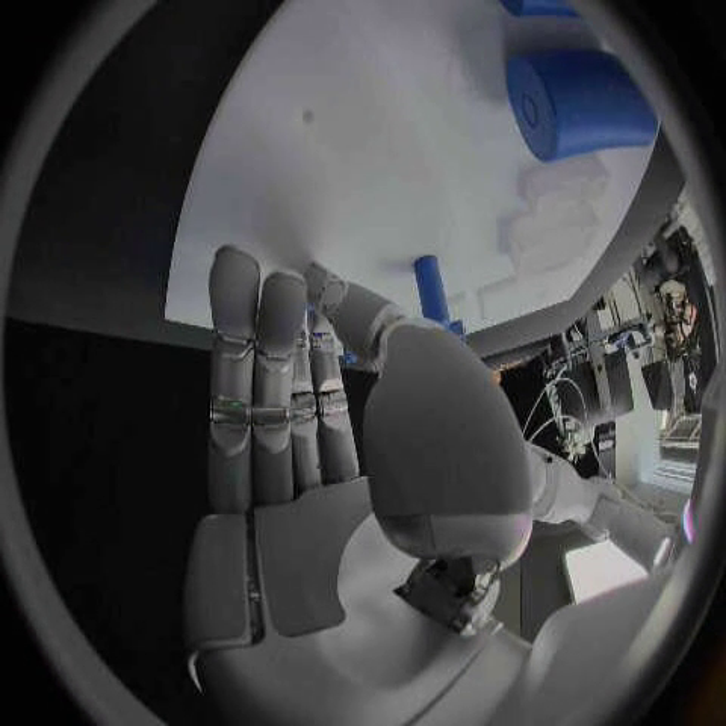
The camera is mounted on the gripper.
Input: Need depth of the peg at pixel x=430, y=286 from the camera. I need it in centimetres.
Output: 11.3
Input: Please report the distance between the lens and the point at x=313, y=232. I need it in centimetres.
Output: 10.1
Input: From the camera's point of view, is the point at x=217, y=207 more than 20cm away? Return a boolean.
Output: False
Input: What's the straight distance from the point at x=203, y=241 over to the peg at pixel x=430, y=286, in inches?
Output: 5.1
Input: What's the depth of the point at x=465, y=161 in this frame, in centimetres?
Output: 6.9
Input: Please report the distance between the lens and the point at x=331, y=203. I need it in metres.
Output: 0.086
